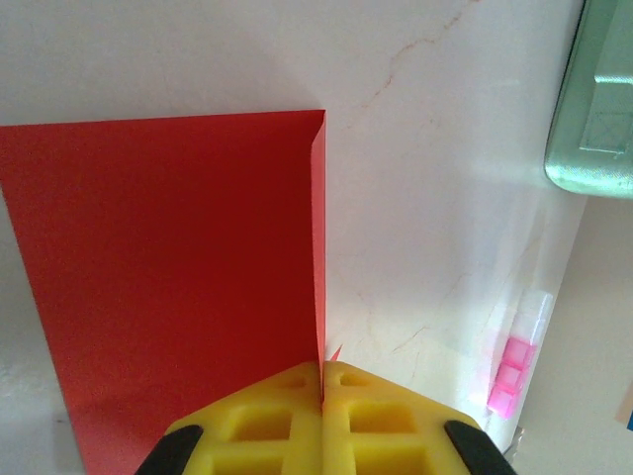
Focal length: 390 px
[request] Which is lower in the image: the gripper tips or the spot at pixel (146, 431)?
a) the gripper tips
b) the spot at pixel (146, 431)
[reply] b
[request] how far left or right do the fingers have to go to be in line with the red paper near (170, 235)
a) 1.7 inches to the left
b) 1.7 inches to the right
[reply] a
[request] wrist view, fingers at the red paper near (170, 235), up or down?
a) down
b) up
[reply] b
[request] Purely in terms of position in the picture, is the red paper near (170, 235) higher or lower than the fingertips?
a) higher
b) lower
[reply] a
